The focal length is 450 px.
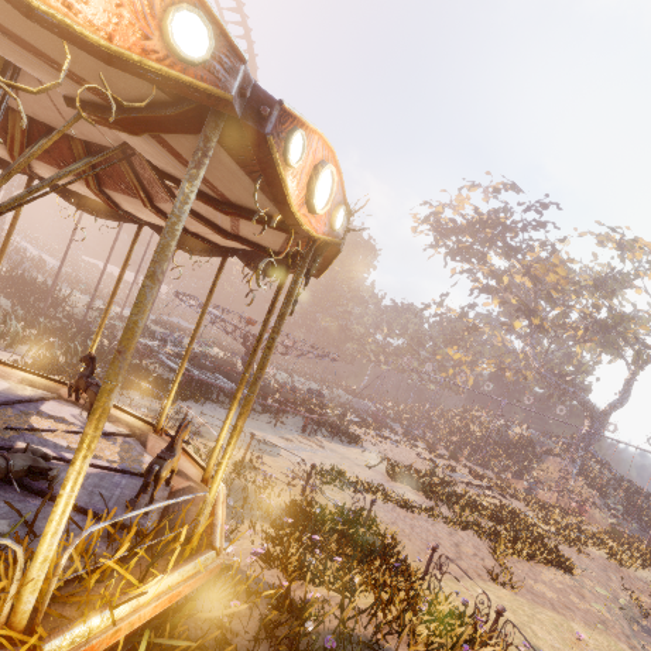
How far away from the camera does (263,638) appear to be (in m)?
4.86

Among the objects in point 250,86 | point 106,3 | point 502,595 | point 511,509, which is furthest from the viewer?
point 511,509

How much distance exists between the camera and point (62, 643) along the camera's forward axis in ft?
8.35

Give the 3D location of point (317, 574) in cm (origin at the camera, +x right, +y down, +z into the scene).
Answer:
(-13, 403, 698)

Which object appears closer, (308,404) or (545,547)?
(545,547)

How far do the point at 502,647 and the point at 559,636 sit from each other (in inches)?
152

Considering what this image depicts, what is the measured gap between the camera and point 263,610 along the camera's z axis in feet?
18.2

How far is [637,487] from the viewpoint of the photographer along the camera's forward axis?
3878cm

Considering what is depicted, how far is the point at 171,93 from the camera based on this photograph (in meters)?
2.88

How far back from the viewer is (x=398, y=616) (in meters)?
5.75

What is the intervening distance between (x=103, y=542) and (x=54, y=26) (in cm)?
397

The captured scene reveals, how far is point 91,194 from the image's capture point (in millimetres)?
7559

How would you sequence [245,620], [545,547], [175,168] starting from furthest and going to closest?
[545,547] → [245,620] → [175,168]

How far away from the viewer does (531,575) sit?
12284mm

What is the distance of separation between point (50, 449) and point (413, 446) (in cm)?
3153

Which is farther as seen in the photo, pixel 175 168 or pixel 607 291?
pixel 607 291

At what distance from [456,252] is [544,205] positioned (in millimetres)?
9177

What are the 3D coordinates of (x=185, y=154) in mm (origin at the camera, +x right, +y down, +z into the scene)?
(-1104, -1338, 3743)

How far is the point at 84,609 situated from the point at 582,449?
4981 centimetres

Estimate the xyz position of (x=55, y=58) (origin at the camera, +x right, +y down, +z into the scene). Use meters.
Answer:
(-1.64, -1.61, 2.95)

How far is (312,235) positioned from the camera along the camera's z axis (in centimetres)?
385

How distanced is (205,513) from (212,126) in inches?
135

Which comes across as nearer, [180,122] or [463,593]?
[180,122]
